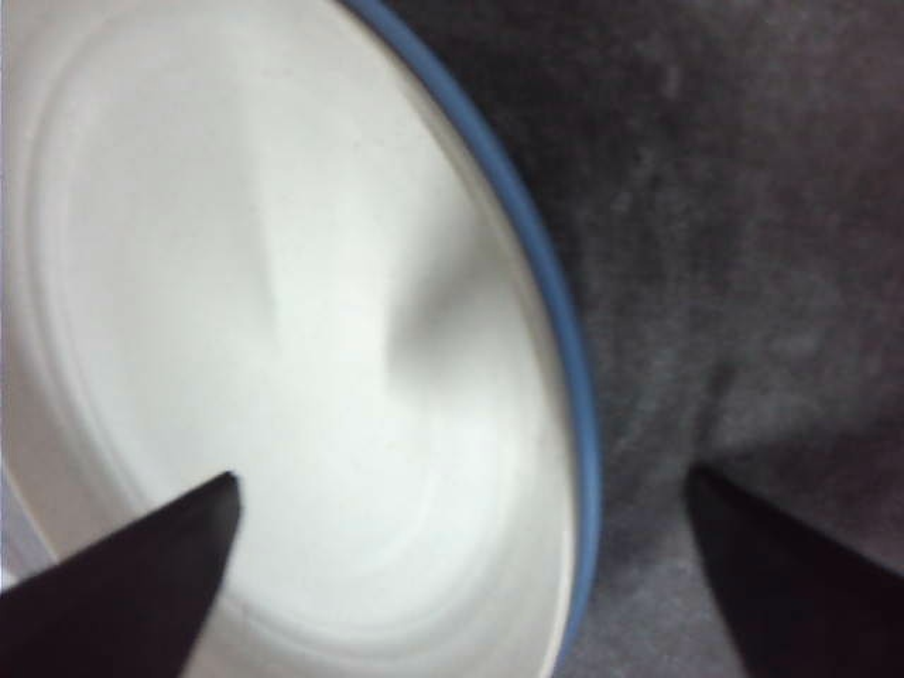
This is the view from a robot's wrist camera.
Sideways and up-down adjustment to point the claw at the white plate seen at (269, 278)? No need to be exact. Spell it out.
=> Left five centimetres; up three centimetres.
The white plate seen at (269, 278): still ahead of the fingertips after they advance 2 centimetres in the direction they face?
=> Yes.
